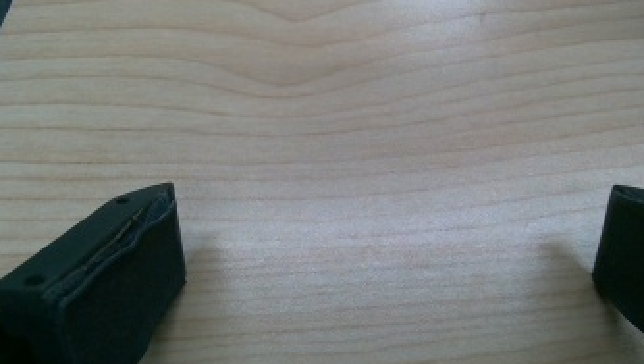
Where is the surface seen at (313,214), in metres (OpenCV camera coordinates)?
(-0.003, 0.011, 0.137)

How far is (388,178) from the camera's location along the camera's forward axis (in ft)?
0.462

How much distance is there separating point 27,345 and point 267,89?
116 mm

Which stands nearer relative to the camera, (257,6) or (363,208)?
(363,208)

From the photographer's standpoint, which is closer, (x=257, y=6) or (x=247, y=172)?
(x=247, y=172)

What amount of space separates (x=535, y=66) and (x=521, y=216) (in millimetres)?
65

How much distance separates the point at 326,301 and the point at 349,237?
0.021m

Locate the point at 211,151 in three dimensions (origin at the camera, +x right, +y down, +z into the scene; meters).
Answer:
(-0.039, -0.011, 0.150)

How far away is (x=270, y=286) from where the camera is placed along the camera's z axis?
0.127 metres

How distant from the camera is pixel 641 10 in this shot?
6.61 inches

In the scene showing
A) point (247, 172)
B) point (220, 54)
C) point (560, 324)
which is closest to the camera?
point (560, 324)

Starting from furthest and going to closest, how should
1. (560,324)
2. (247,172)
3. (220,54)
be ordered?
(220,54)
(247,172)
(560,324)

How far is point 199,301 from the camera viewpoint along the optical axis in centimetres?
12.1

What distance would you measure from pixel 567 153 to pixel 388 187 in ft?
0.211

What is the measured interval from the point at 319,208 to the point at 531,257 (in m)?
0.068

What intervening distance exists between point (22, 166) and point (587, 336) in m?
0.191

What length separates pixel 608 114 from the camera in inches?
5.77

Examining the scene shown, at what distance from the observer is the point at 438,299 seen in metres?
0.122

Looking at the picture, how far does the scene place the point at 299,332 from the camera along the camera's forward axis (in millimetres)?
120

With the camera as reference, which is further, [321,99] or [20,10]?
[20,10]

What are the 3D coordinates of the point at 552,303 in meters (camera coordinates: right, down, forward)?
(0.068, 0.036, 0.119)

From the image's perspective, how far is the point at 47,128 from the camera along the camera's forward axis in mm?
159

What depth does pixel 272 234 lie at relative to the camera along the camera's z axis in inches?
5.30
